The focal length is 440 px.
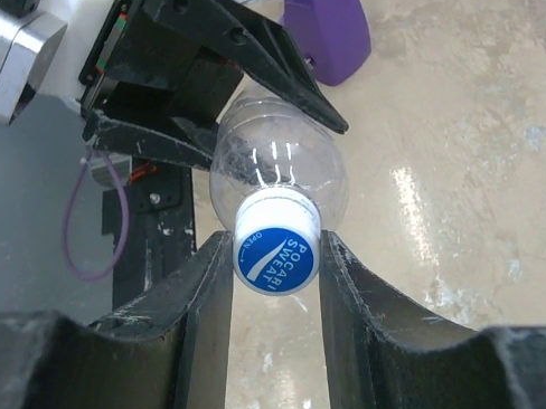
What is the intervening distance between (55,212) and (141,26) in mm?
492

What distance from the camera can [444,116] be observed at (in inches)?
20.91

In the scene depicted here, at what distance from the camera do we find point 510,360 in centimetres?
3.3

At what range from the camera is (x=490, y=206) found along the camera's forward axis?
1.567ft

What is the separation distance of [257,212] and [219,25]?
109 millimetres

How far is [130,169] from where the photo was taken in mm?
607

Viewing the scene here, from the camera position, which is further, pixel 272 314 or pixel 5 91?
pixel 272 314

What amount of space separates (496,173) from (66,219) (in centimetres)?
55.4

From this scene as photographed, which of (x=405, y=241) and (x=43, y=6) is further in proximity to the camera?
(x=405, y=241)

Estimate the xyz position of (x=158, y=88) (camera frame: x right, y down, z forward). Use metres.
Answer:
(-0.065, -0.066, 0.248)

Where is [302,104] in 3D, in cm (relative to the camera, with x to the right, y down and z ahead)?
(1.6, -5.3, 23.1)

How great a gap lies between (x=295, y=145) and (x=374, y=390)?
0.160 m

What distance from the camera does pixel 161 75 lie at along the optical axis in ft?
0.766

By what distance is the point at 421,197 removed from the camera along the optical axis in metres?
0.501

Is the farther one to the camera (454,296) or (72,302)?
(72,302)

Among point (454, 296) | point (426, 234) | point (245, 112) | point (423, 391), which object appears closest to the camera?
point (423, 391)

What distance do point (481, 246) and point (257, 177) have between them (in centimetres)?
37.0

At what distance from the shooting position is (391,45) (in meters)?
0.592

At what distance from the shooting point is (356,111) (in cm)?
56.6

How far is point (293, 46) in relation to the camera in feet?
0.843

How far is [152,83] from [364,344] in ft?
0.738

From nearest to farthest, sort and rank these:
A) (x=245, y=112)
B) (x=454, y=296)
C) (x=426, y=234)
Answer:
(x=245, y=112), (x=454, y=296), (x=426, y=234)

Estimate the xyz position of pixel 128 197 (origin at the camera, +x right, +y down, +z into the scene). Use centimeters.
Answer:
(-19.4, -1.0, 59.3)
